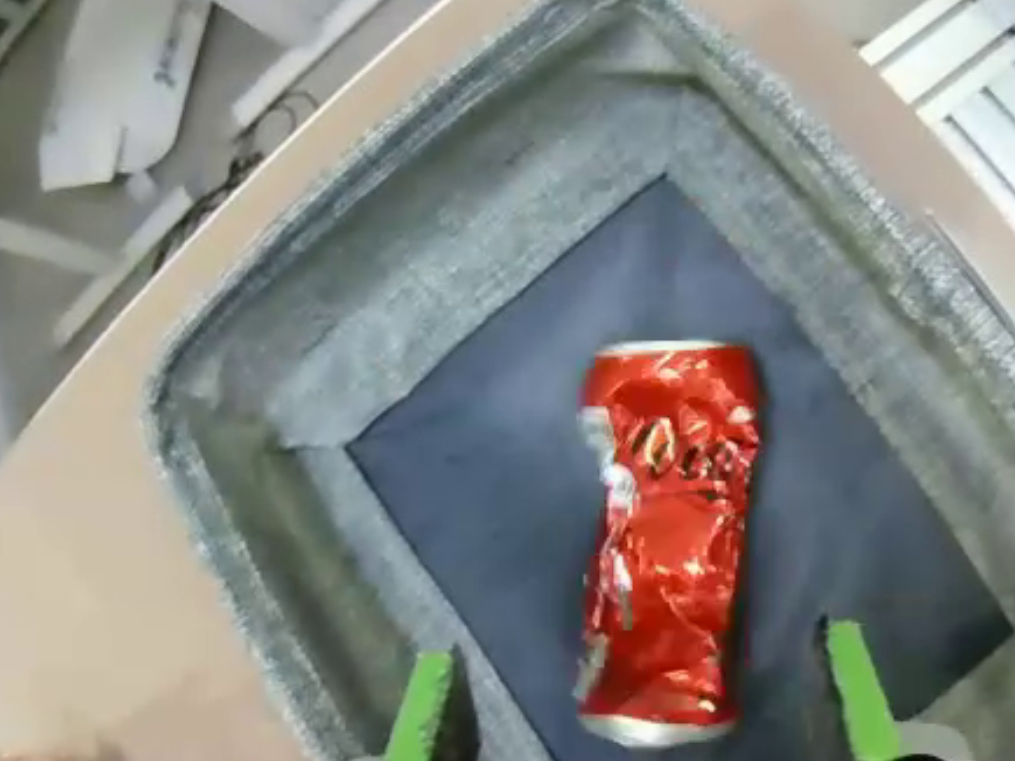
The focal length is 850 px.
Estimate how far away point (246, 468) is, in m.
0.30
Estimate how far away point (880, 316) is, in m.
0.25
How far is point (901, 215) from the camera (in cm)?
18.6
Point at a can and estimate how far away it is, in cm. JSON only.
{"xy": [670, 549], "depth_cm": 24.8}
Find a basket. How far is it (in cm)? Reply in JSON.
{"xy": [435, 304], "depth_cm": 31.2}
